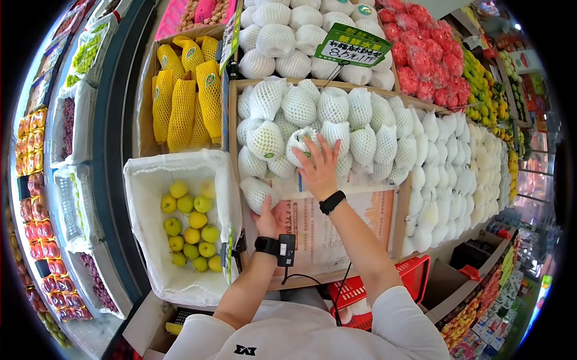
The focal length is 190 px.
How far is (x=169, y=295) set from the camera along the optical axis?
0.406 m

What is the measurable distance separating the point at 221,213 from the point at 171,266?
365 mm

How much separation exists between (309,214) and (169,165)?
1.378 ft

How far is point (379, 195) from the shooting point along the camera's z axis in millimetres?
576

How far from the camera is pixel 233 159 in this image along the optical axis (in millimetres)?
442

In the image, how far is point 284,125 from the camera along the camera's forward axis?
43.7 centimetres

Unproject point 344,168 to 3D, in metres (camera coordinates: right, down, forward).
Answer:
(0.156, -0.045, 0.479)

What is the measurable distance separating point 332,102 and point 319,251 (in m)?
0.451

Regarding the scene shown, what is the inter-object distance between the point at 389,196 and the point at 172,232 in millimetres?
779

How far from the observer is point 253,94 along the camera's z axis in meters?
0.366

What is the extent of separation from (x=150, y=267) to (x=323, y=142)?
598 mm

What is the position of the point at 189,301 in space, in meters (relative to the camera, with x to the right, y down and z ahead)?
(-0.304, 0.363, 0.433)

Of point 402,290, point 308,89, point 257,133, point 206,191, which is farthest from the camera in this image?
point 206,191

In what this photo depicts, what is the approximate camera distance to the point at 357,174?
0.547 metres

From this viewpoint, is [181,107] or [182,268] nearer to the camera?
[181,107]

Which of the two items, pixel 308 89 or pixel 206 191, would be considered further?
pixel 206 191

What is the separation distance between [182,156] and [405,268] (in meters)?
0.852

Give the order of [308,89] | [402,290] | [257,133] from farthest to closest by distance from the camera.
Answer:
[308,89] → [257,133] → [402,290]

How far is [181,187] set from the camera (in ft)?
1.813

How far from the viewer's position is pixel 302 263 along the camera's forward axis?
0.567 metres

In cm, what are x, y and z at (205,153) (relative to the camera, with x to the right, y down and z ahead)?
(-18.4, -7.2, 38.7)

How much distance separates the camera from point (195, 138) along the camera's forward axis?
462mm
